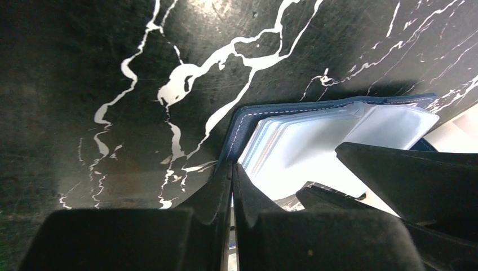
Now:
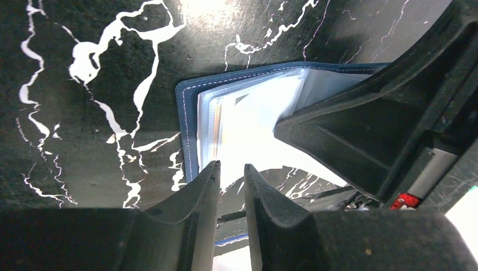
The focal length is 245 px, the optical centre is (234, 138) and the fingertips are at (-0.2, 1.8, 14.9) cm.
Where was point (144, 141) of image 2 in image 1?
[196, 163]
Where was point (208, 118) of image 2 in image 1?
[256, 145]
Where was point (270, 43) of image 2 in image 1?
[349, 78]
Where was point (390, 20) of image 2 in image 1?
[446, 65]
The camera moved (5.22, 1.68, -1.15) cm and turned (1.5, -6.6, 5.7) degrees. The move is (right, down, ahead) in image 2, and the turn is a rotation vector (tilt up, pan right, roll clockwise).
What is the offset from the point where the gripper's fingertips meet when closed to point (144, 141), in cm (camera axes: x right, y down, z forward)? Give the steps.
Match in image 1: (196, 163)
Lens distortion: small
With the camera's turn undone = (196, 163) rotated by (-1.5, 6.6, -5.7) degrees = (227, 171)
Parallax in x = 227 − 144 = 83 px
Pixels from centre = 227 − 234 = -7 px
Depth = (focal length × move right − pixels from centre × move ahead) / parallax = (245 × 5.22 − (-7) × (-1.15)) / 83 = (1278.9 − 8.05) / 83 = 1270.85 / 83 = 15.3 cm
Right of the camera = (x − centre x) × depth / focal length = (144 − 234) × 15.3 / 245 = -5.6 cm
Down from the camera = (y − centre y) × depth / focal length = (141 − 138) × 15.3 / 245 = 0.2 cm
Offset = (right, down, depth) − fingertips = (-5.6, 0.2, 15.3) − (-0.2, 1.8, 14.9) = (-5.4, -1.6, 0.4) cm
Between the fingers? no
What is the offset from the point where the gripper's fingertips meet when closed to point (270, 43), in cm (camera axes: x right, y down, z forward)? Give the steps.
Match in image 1: (349, 78)
Lens distortion: small
With the camera's turn undone = (349, 78) rotated by (-1.5, 6.6, -5.7) degrees = (378, 68)
Parallax in x = 378 − 270 = 108 px
Pixels from centre = 378 − 234 = 144 px
Depth = (focal length × move right − pixels from centre × move ahead) / parallax = (245 × 5.22 − 144 × (-1.15)) / 108 = (1278.9 − (-165.6)) / 108 = 1444.5 / 108 = 13.4 cm
Right of the camera = (x − centre x) × depth / focal length = (270 − 234) × 13.4 / 245 = 2.0 cm
Down from the camera = (y − centre y) × depth / focal length = (43 − 138) × 13.4 / 245 = -5.2 cm
Offset = (right, down, depth) − fingertips = (2.0, -5.2, 13.4) − (-0.2, 1.8, 14.9) = (2.2, -7.0, -1.5) cm
Between the fingers? no
